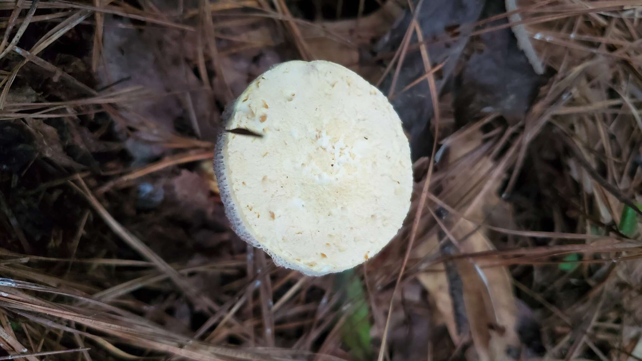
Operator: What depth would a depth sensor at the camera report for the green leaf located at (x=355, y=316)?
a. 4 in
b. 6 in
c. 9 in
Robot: b. 6 in
